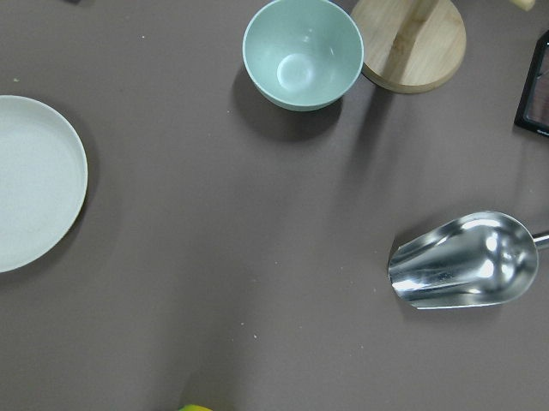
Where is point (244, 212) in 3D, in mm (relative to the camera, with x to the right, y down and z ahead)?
(-35, 10, 456)

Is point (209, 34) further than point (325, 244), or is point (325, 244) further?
point (209, 34)

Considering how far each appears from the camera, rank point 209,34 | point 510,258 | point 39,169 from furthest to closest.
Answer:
point 209,34
point 39,169
point 510,258

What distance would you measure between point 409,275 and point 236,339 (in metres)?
0.202

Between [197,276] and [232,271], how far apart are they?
0.039 m

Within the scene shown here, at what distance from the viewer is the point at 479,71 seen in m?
0.496

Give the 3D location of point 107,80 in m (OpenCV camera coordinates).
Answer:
(-0.204, -0.150, 0.481)

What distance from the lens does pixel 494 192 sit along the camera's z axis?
46.9 cm

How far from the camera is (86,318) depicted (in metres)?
0.431

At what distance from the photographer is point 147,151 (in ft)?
1.532

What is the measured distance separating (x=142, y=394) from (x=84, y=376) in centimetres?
6.5

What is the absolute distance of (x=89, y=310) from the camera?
17.03 inches

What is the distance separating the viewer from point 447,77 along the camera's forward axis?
489mm

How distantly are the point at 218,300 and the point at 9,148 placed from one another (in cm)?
30.3

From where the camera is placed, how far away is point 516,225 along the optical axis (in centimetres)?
42.2

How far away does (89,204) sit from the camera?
1.491 feet

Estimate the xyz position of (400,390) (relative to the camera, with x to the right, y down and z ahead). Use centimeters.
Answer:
(13.4, 20.1, 42.7)

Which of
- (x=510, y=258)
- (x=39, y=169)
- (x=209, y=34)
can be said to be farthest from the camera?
(x=209, y=34)

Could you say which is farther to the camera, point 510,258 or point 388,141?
point 388,141

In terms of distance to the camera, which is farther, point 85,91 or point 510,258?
point 85,91

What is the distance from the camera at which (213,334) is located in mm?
432

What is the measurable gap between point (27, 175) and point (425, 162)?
466 millimetres

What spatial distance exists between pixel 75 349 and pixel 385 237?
363 mm
